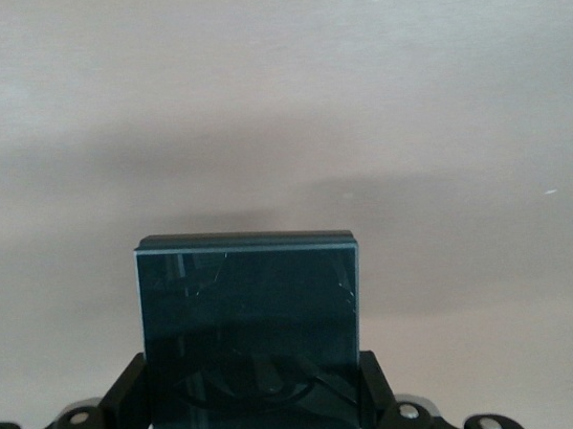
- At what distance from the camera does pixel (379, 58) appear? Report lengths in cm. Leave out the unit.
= 19.6
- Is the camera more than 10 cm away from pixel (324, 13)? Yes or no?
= yes
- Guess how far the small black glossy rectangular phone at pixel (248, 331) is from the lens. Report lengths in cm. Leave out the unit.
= 12.9
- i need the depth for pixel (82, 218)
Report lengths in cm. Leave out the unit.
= 22.2
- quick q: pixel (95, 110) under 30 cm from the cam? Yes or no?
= yes
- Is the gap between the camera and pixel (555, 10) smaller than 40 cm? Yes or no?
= yes
